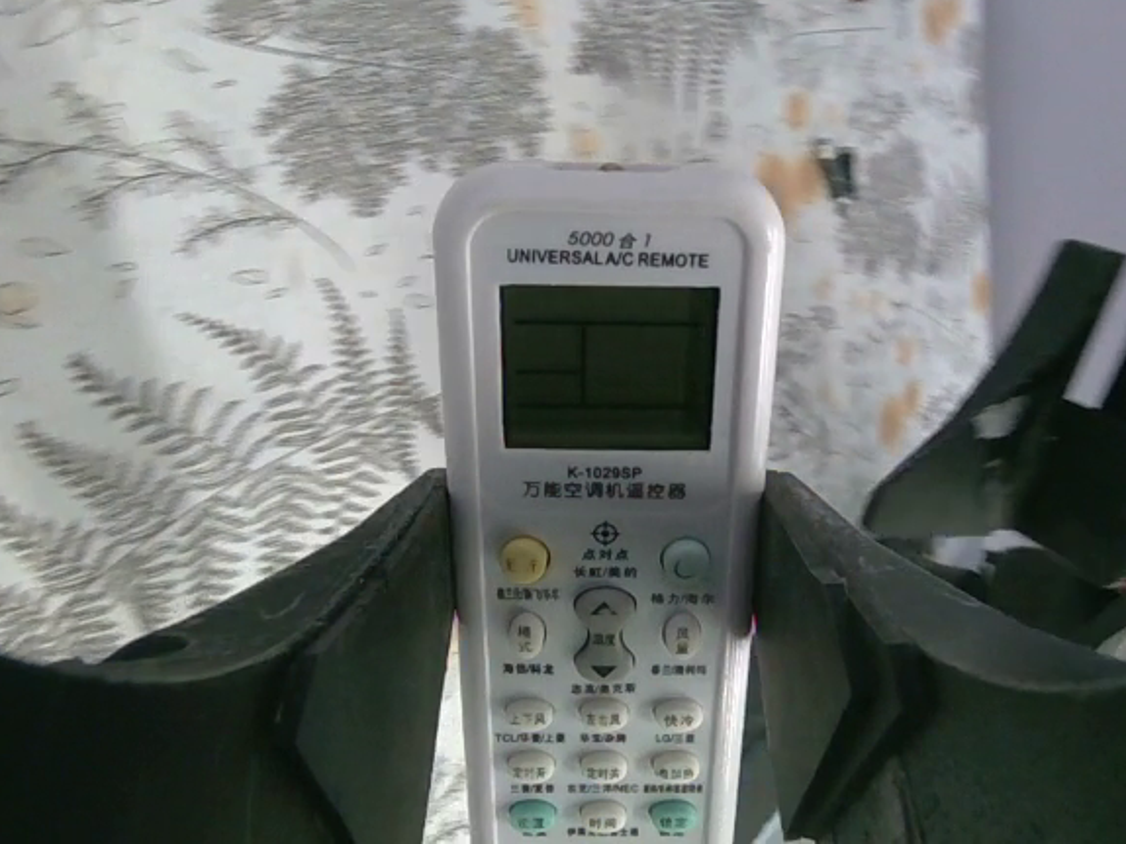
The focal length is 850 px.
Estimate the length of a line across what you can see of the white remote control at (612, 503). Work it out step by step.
Real span: about 4.7 cm
Edge pixels: (451, 503), (758, 503)
Span in the image = 758 - 451 = 307 px
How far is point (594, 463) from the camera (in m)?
0.13
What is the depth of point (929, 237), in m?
0.65
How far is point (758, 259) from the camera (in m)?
0.12
